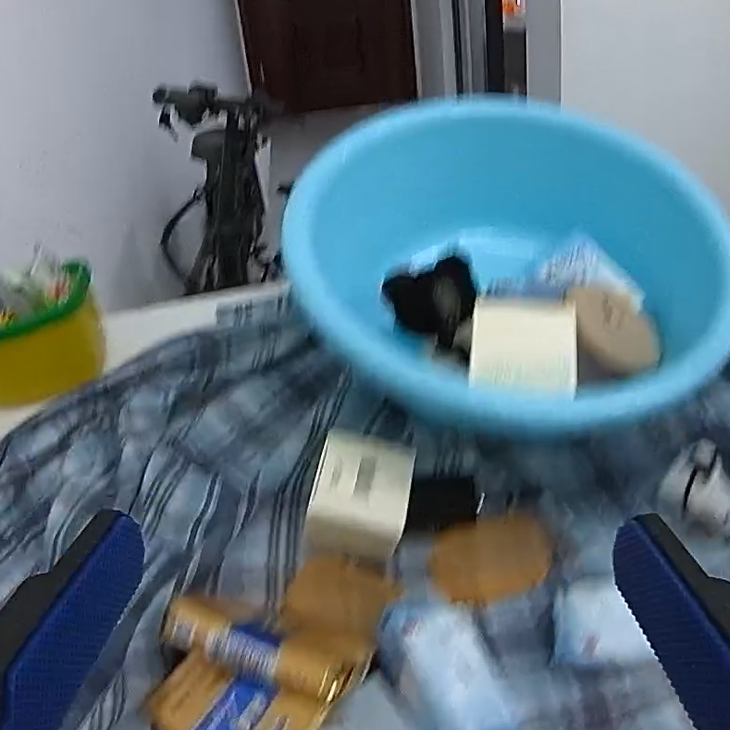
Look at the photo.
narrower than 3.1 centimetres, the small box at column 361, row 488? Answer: No.
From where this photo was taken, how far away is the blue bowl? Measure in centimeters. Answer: 46.3
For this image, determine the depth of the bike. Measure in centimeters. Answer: 113.5
